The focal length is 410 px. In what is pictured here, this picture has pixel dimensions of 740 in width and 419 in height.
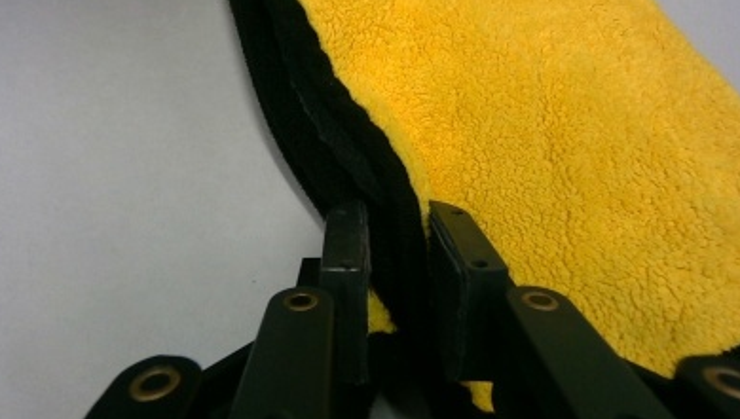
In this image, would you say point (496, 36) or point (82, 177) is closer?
point (82, 177)

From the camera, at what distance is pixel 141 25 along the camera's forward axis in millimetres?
139

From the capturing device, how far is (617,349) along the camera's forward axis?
90 millimetres

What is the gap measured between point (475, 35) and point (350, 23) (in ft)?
0.146

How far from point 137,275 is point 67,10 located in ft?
0.333

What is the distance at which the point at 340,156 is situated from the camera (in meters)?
0.100

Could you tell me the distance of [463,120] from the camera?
12.3 cm

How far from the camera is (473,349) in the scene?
0.243 feet

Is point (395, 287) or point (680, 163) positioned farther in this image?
point (680, 163)

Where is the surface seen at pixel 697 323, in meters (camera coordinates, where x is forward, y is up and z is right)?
(0.091, -0.025, 0.071)

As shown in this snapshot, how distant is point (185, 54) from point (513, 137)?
110 mm

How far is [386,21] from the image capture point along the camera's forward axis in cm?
12.8

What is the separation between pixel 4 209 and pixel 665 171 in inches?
7.45

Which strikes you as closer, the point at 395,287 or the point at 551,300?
the point at 551,300

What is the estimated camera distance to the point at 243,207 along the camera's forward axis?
4.62 inches

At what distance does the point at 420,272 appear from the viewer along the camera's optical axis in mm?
89

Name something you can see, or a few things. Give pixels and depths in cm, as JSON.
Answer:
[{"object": "cloth", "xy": [585, 141], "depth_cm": 12.7}, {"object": "black hem", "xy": [336, 141], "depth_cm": 10.0}, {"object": "bench", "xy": [99, 192], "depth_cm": 11.4}]

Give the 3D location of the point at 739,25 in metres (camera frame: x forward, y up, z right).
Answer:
(0.177, 0.077, 0.155)
